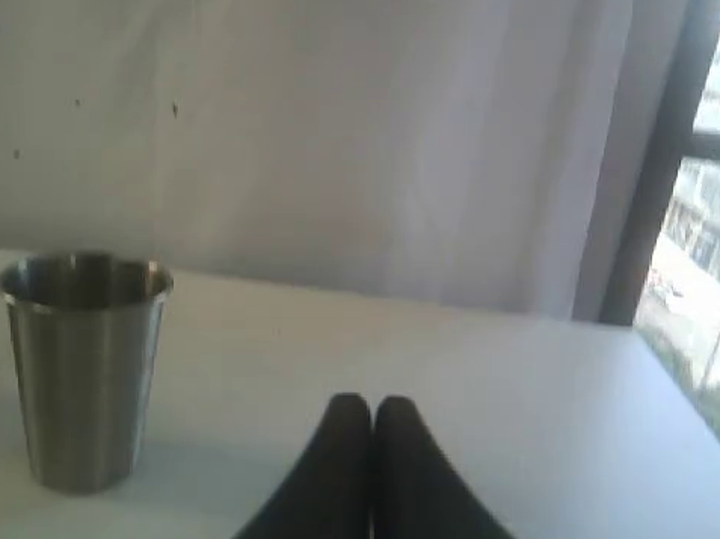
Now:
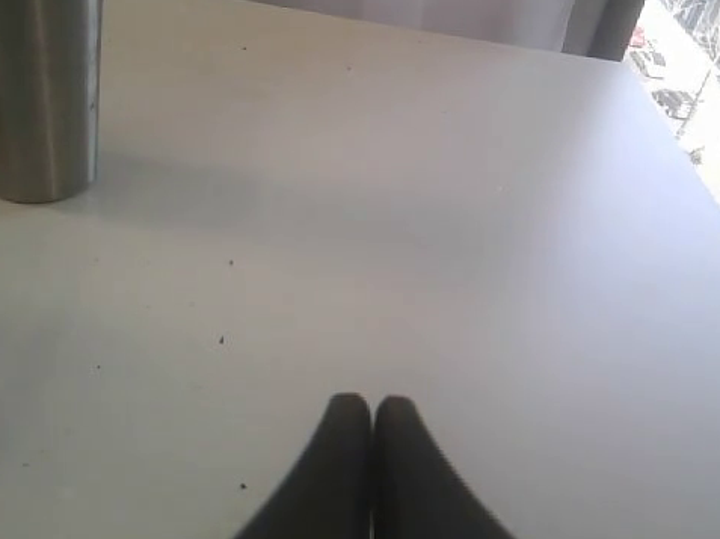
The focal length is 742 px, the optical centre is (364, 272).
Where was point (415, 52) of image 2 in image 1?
[436, 324]
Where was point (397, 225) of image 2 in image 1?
hidden
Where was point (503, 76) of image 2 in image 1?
[518, 345]
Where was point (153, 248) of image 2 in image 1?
[186, 538]
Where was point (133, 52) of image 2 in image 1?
[180, 336]
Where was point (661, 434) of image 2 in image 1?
out of view
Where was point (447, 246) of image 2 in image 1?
hidden
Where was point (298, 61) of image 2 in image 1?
[328, 338]
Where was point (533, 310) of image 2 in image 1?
out of view
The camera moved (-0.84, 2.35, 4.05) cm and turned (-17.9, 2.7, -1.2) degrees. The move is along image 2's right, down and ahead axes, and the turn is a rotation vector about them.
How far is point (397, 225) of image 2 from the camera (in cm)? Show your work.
Match in image 1: hidden, so can't triangulate
Depth: about 44.1 cm
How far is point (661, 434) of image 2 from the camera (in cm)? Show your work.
Match in image 1: out of view, so can't triangulate
Depth: about 33.9 cm
